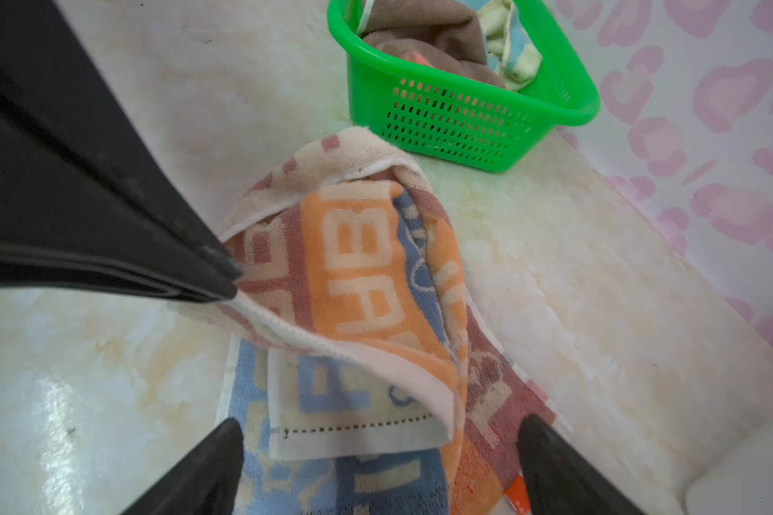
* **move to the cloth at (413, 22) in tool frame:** Right by 1.4 inches, then up by 5.8 inches, then forward by 11.4 inches.
